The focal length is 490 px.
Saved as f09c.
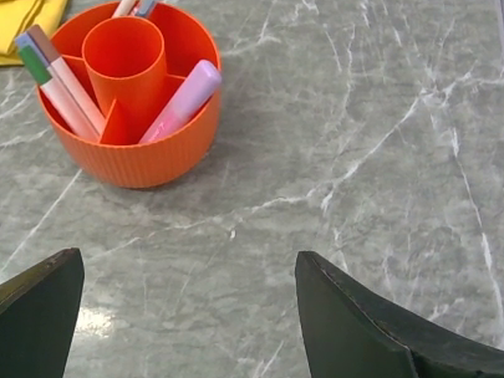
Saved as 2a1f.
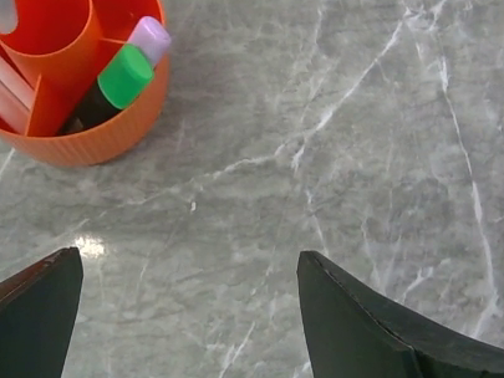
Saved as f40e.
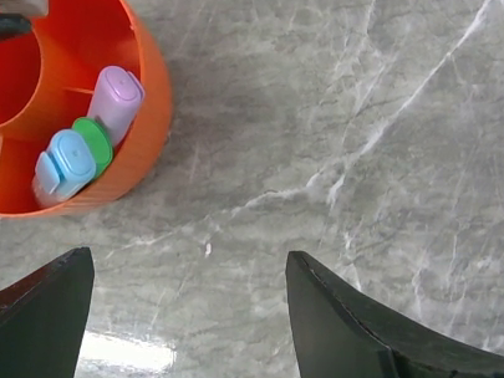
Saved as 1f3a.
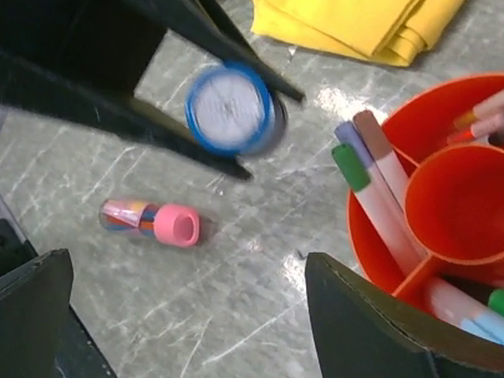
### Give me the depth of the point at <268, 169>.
48.2 centimetres

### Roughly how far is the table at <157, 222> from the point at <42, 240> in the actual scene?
29.3 centimetres

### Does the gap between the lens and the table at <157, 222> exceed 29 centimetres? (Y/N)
Y

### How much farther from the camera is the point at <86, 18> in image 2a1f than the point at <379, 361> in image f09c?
23.6 centimetres

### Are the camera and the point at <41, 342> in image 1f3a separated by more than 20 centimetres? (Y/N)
N

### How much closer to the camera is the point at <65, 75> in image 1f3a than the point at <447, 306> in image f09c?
24.4 centimetres

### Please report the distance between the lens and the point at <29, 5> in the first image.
50.5 centimetres

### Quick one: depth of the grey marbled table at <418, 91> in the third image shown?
32.2 centimetres

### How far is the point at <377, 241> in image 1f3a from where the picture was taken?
33.0 centimetres

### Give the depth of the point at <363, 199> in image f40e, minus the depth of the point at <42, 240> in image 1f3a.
-37.6 centimetres

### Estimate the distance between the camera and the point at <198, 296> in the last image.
50.5 centimetres

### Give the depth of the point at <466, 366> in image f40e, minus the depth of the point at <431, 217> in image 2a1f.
-32.9 centimetres

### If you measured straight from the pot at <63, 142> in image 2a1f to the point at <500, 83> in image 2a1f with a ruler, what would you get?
35.4 centimetres

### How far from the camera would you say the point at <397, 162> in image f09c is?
47.8 centimetres

